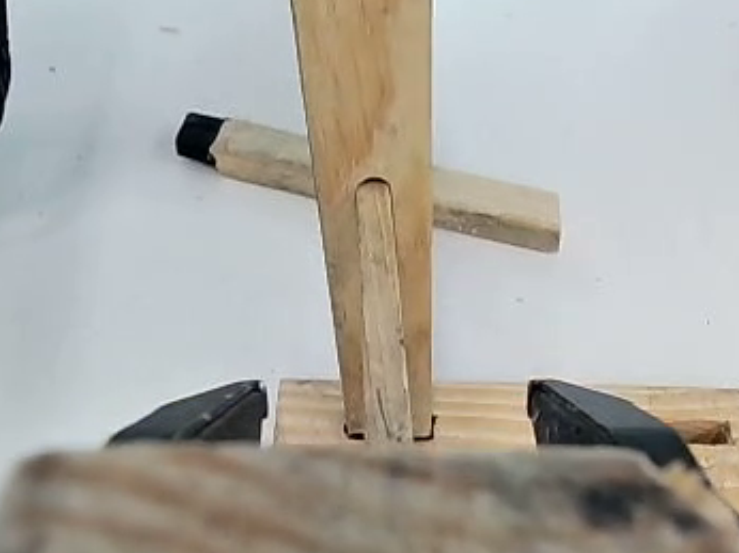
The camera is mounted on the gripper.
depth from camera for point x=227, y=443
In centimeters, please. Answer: 9.2 centimeters
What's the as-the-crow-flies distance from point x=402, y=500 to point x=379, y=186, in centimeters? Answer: 9.5 centimeters
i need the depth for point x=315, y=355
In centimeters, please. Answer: 32.8 centimeters
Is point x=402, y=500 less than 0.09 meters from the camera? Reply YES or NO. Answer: YES
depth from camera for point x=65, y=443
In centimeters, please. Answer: 28.7 centimeters
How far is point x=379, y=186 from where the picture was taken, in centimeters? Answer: 14.7 centimeters
